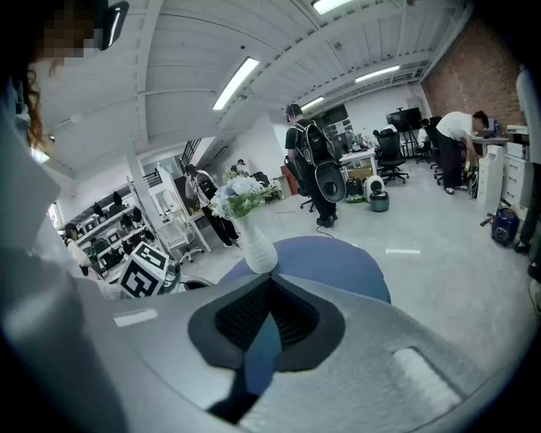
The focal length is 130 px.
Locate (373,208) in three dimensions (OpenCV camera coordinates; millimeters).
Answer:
(1419, -43, 1482)

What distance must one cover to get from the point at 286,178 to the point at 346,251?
3.58m

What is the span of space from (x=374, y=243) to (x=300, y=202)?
207.5 centimetres

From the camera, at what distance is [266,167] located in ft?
13.44

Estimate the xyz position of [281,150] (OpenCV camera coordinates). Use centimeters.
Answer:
(34.0, -182.5, 355.5)

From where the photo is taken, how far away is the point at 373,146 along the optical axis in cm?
230.4

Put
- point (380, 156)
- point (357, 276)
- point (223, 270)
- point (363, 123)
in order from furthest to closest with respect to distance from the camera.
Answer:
point (363, 123) > point (380, 156) > point (223, 270) > point (357, 276)

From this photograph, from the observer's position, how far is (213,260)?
1879mm

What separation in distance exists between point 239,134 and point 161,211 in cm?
579.9

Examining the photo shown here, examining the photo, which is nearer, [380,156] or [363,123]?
[380,156]

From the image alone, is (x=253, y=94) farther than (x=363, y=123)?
No

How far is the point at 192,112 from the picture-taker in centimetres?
204.2

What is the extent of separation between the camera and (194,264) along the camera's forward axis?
196.0 cm

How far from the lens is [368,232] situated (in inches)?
47.04

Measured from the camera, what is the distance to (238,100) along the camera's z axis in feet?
7.39

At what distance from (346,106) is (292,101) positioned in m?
2.00

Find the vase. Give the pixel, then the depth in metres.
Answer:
(256, 249), 0.355 metres

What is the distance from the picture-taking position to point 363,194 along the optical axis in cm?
177.2
